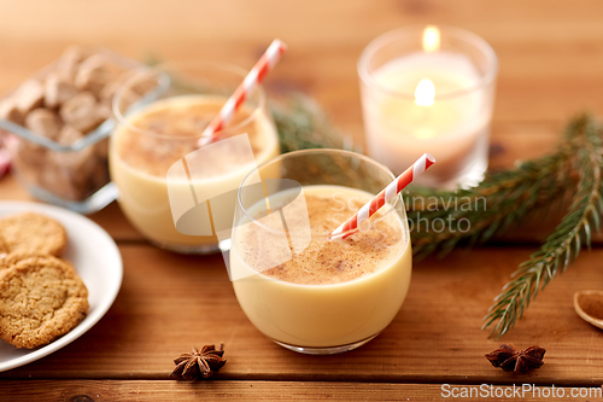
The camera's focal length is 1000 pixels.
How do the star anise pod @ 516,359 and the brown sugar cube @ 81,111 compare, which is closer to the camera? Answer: star anise pod
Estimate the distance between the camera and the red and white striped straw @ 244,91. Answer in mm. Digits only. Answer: 550
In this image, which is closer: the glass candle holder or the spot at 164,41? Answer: glass candle holder
